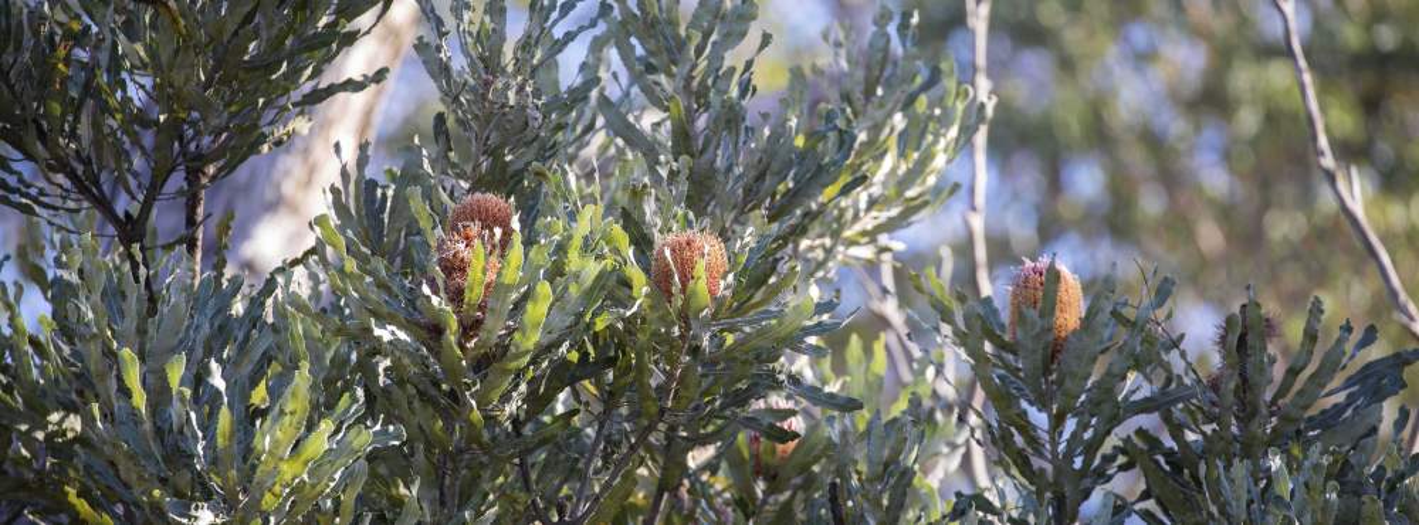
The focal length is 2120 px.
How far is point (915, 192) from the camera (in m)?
2.203
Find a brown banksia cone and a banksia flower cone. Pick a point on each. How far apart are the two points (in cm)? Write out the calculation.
Brown banksia cone: at (1036, 294), depth ≈ 186.7 cm
Banksia flower cone: at (1240, 354), depth ≈ 184.3 cm
Offset in the image plane ≈ 18.2 cm
Depth offset = 186.7 - 184.3 = 2.4 cm
Straight-line distance = √(offset in the image plane² + depth offset²) = √(18.2² + 2.4²) = 18.4 cm
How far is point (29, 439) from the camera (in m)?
1.782
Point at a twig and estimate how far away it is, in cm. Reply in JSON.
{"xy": [195, 216], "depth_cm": 194.9}
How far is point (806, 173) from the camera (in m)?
1.916
